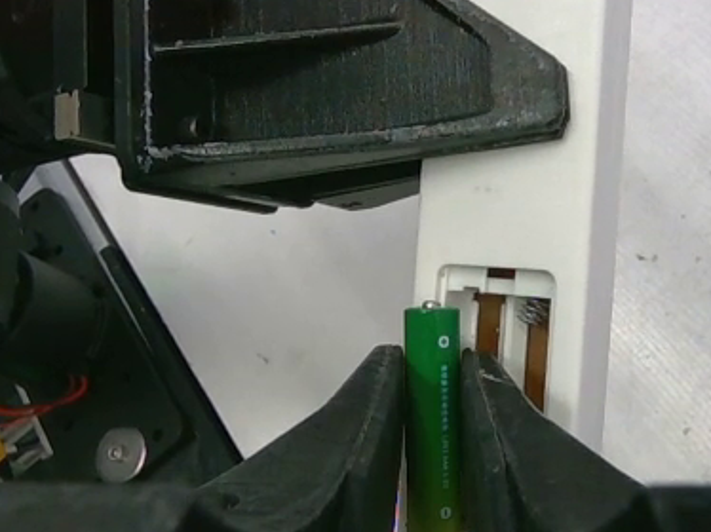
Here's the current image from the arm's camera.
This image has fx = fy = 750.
Prompt: Is it more than 3.1 inches from the camera to the spot at (569, 149)?
1: No 2: Yes
Response: 2

Prompt: Estimate how far from the lens the spot at (500, 31) is.
1: 8.6 inches 2: 5.1 inches
Response: 2

Prompt: What's the length of the vector from the spot at (519, 63) to the spot at (461, 61) in inches?
Response: 0.4 inches

Prompt: Work out how far the spot at (569, 149) is from the spot at (134, 162).
1: 23.7 inches 2: 3.3 inches 3: 12.3 inches 4: 6.4 inches
Response: 2

Prompt: Find out if the spot at (134, 162) is farther than 2 inches from the camera
1: No 2: Yes
Response: 2

Prompt: Which sits closer to the camera, the spot at (253, 424) or the spot at (461, 61), in this frame?
1: the spot at (461, 61) 2: the spot at (253, 424)
Response: 1

Prompt: So which is further, the spot at (324, 170) or the spot at (519, 63)?
1: the spot at (324, 170) 2: the spot at (519, 63)
Response: 1

Prompt: How far is the spot at (253, 424) located from the spot at (324, 170)?
1: 16.3 inches 2: 4.0 inches 3: 10.2 inches 4: 6.4 inches
Response: 3

